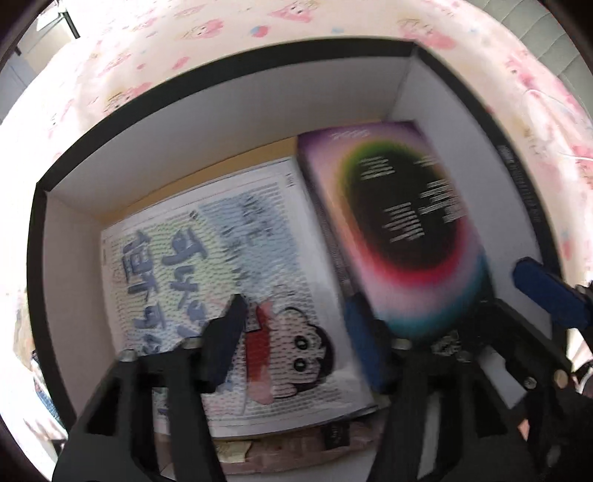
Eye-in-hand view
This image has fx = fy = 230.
Q: Compared with pixel (383,112), is pixel (404,88) closer to the camera?
A: yep
Q: How far away does pixel (302,296) sit from the point where this was shot? Answer in a sentence.
A: Pixel (302,296) lies at roughly 123 millimeters from the camera.
Q: Camera-to-pixel (458,253) range? Answer in a sentence.
A: The camera sees pixel (458,253) at a depth of 110 millimeters.
Q: Find the depth of pixel (273,188). Answer in a sentence.
A: By my estimate, pixel (273,188) is 143 millimeters from the camera.
Q: distance from camera to pixel (134,168)? Answer in a sentence.
A: The z-distance from the camera to pixel (134,168) is 130 millimeters.
Q: From the camera's point of view, is pixel (146,235) more than 90 millimeters away?
A: yep
Q: How far apart are pixel (404,88) and pixel (273,188) in real space, point to point? Answer in a sentence.
A: The Euclidean distance from pixel (404,88) to pixel (273,188) measures 126 millimeters.
